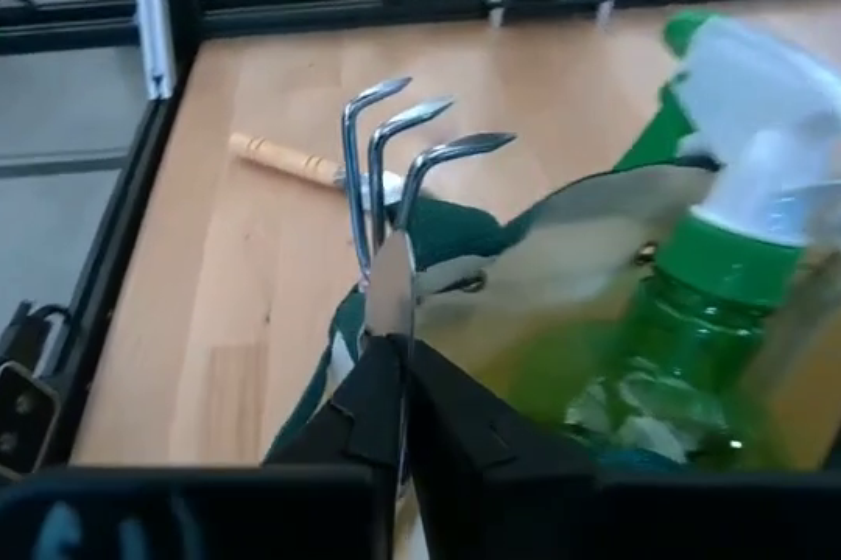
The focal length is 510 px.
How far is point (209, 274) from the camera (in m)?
0.318
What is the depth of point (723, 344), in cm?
13.2
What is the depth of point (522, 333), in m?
0.164
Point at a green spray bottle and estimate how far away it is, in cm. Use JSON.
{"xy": [626, 380], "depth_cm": 14.3}
